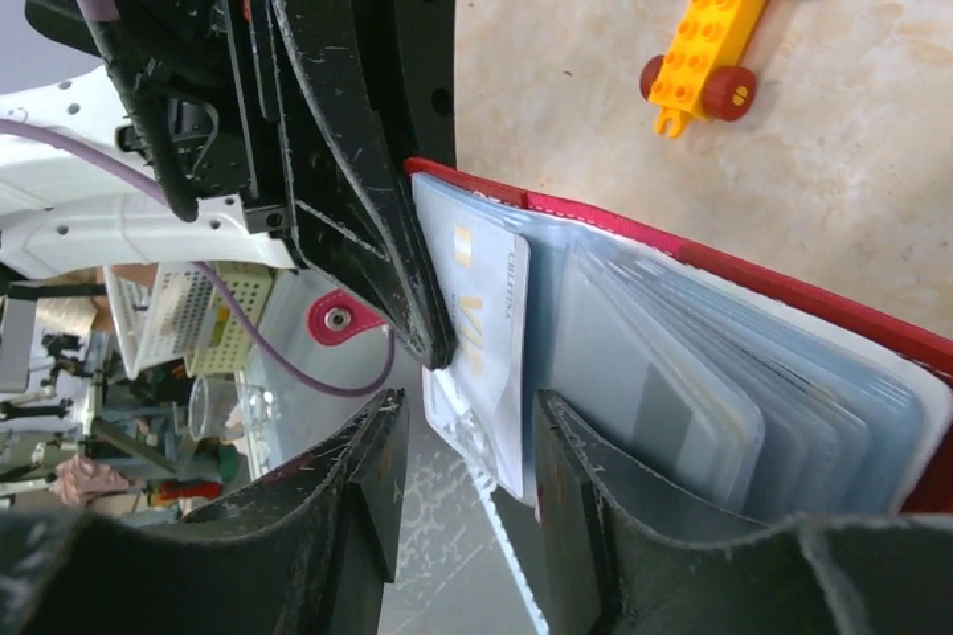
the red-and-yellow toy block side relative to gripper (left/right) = right
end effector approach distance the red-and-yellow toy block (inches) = 8.2
